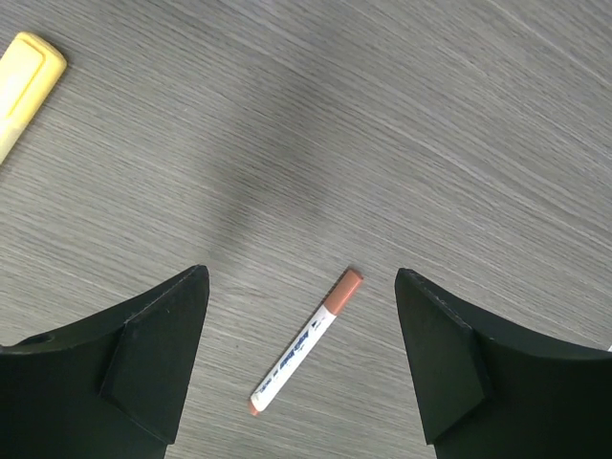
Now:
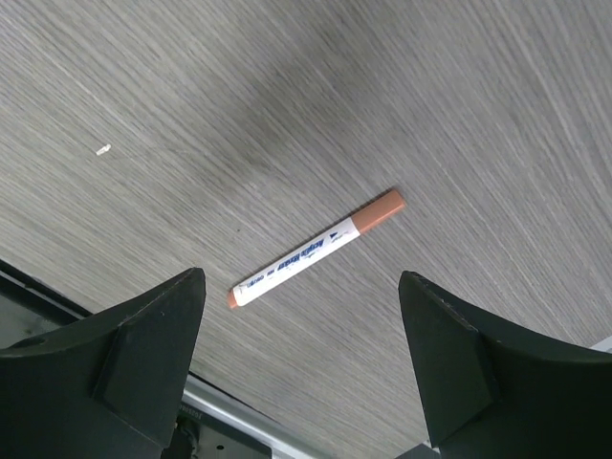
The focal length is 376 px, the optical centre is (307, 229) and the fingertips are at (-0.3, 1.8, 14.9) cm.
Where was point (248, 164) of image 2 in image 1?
[225, 292]
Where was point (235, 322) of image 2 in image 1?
[265, 427]
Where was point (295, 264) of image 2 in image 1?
[292, 359]
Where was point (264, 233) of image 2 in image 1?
[259, 341]
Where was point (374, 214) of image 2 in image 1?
[341, 295]
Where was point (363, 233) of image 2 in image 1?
[340, 313]
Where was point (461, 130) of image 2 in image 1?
[381, 204]
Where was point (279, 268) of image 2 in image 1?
[281, 367]
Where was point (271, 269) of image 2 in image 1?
[275, 370]
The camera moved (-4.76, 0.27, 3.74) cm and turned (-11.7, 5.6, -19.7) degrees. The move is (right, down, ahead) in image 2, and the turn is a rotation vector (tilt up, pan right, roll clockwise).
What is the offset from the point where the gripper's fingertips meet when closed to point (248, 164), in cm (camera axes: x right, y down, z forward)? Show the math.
Same point in image 1: (225, 292)
Lens distortion: small
Without the rotation = (225, 292) rotated by (11.7, -5.6, 19.7) degrees = (183, 178)
Shift in x = 183 - 248 = -65 px
Pixels from centre = 183 - 307 = -124 px
Depth = (focal length × move right - pixels from centre × move ahead) / shift = (376 × (-4.76) - (-124) × 3.74) / (-65) = (-1789.76 - (-463.76)) / (-65) = -1326 / (-65) = 20.4 cm
Right of the camera = (x - centre x) × depth / focal length = (248 - 307) × 20.4 / 376 = -3.2 cm
Down from the camera = (y - centre y) × depth / focal length = (164 - 229) × 20.4 / 376 = -3.5 cm
From the fingertips = (right, down, depth) - fingertips = (-3.2, -3.5, 20.4) - (-0.3, 1.8, 14.9) = (-2.9, -5.3, 5.5) cm
Between the fingers? no
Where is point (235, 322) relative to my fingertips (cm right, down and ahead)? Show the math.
Same point in image 1: (265, 427)
Lens distortion: small
Without the rotation = (265, 427) rotated by (11.7, -5.6, 19.7) degrees = (184, 312)
Shift in x = 184 - 235 = -51 px
Pixels from centre = 184 - 307 = -123 px
Depth = (focal length × move right - pixels from centre × move ahead) / shift = (376 × (-4.76) - (-123) × 3.74) / (-51) = (-1789.76 - (-460.02)) / (-51) = -1329.74 / (-51) = 26.1 cm
Right of the camera = (x - centre x) × depth / focal length = (235 - 307) × 26.1 / 376 = -5.0 cm
Down from the camera = (y - centre y) × depth / focal length = (322 - 229) × 26.1 / 376 = 6.5 cm
From the fingertips = (right, down, depth) - fingertips = (-5.0, 6.5, 26.1) - (-0.3, 1.8, 14.9) = (-4.7, 4.7, 11.2) cm
Between the fingers? no
